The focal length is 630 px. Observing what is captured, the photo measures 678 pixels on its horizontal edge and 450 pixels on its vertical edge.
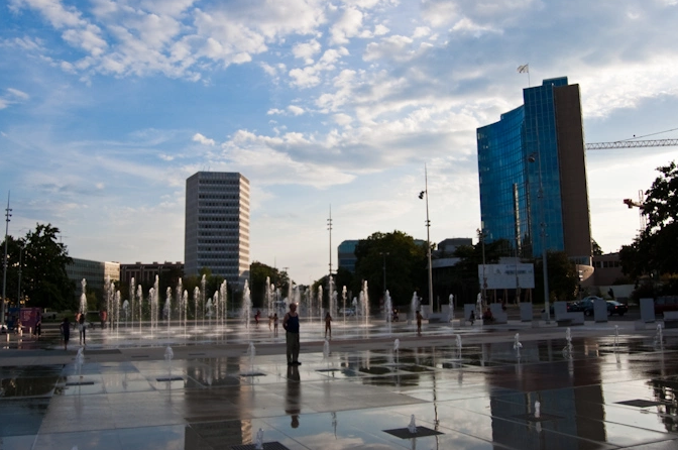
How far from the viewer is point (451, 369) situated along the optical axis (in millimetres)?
16251

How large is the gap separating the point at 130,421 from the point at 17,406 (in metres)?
2.96

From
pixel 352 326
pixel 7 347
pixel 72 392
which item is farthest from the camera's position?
pixel 352 326

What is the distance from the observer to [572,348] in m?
22.1

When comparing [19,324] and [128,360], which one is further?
[19,324]

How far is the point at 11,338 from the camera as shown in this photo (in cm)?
3544

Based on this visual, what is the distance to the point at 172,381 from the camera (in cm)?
1427

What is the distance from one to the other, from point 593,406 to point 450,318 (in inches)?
1606

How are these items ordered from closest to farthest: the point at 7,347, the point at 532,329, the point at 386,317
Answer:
1. the point at 7,347
2. the point at 532,329
3. the point at 386,317

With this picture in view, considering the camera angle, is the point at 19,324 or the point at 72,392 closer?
the point at 72,392

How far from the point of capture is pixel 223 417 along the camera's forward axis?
10.0m

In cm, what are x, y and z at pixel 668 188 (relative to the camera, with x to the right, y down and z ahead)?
(2817, -316, 5458)

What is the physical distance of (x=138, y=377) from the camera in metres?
15.1

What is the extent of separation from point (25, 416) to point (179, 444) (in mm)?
3664

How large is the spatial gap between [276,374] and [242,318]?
6515 cm

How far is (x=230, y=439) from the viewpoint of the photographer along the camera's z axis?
8.51 meters

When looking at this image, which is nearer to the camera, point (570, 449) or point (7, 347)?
point (570, 449)

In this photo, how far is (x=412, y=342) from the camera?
26.9 meters

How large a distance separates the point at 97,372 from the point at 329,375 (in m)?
6.19

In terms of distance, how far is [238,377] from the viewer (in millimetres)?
14992

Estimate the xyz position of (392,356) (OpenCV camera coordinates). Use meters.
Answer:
(1.71, 4.19, 20.12)

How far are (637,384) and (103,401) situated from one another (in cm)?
1066

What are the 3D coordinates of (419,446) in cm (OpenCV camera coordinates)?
(101, 281, 804)
